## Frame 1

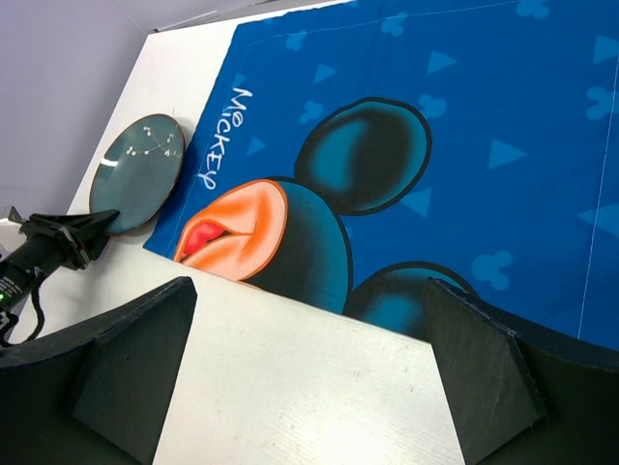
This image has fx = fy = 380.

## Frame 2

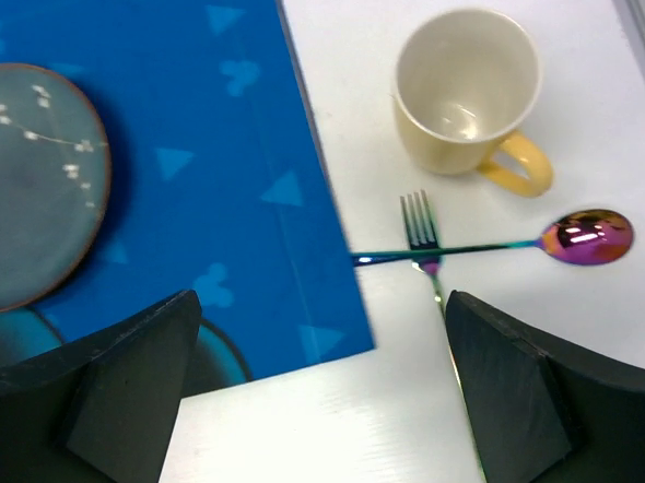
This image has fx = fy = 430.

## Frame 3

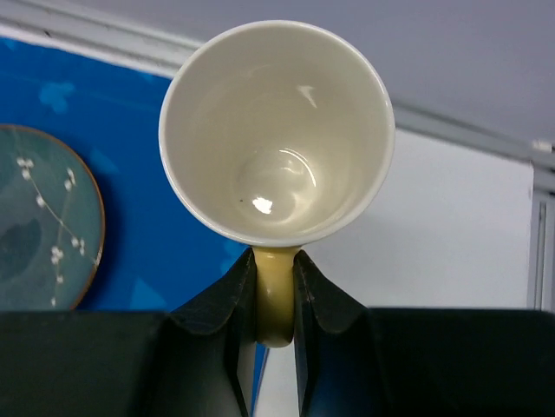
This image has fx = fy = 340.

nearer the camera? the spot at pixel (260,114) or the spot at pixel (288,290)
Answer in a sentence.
The spot at pixel (288,290) is closest.
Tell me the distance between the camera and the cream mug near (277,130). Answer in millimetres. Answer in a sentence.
It's 155 mm away.
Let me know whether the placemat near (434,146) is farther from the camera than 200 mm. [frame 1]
Yes.
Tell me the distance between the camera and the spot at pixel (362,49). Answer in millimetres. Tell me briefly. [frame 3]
Approximately 340 mm.
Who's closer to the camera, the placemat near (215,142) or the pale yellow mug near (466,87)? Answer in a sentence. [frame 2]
It's the pale yellow mug.
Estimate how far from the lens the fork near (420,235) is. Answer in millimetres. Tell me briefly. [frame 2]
Around 326 mm.
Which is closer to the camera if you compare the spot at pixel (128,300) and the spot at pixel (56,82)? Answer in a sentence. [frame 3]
It looks like the spot at pixel (128,300) is nearer.
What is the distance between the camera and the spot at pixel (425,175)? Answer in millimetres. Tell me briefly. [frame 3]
Roughly 376 mm from the viewpoint.
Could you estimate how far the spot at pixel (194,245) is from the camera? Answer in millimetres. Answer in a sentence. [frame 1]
That's 523 mm.
